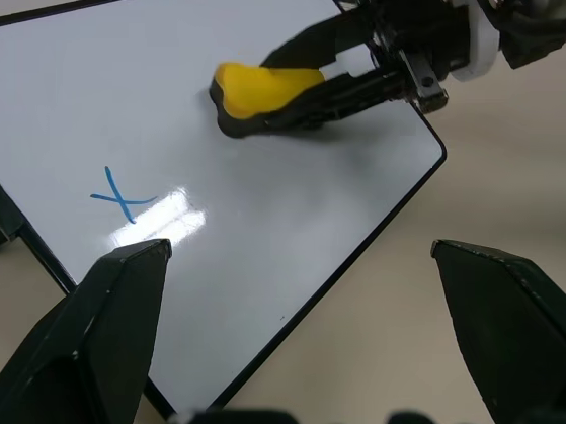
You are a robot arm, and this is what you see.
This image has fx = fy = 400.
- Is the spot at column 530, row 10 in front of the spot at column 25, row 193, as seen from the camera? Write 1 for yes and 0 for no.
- 0
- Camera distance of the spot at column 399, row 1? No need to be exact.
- 19cm
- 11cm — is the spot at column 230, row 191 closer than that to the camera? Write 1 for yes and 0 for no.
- 0
